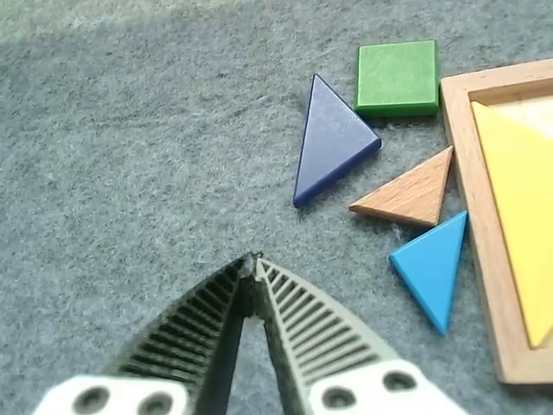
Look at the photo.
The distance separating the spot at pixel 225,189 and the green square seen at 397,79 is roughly 91 millimeters.
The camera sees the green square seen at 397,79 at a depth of 169 millimeters.
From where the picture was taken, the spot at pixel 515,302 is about 133 millimeters away.
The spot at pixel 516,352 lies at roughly 129 millimeters from the camera.
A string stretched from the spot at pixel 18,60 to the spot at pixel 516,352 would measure 310 millimeters.
